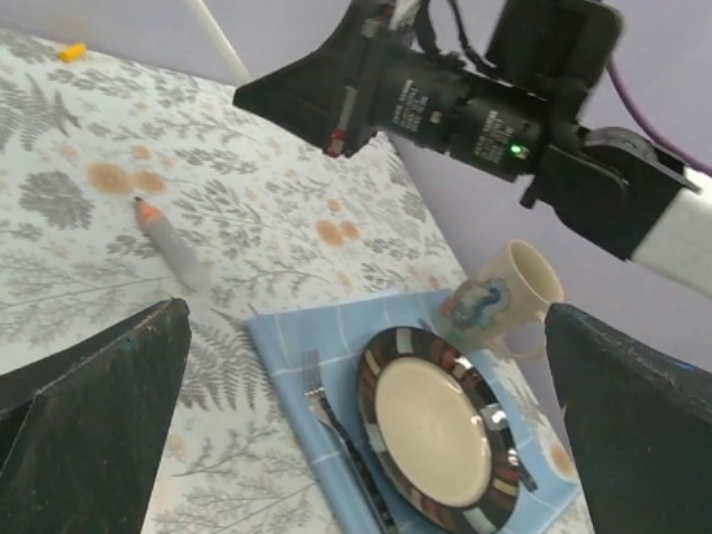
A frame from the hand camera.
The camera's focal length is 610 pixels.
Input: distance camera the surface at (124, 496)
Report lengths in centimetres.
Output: 11.6 cm
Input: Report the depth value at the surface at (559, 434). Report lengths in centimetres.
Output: 81.9 cm
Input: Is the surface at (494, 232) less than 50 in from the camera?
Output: Yes
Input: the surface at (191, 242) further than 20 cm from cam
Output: Yes
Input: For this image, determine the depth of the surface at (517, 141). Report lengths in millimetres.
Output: 363 mm
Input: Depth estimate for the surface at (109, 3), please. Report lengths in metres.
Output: 0.618 m
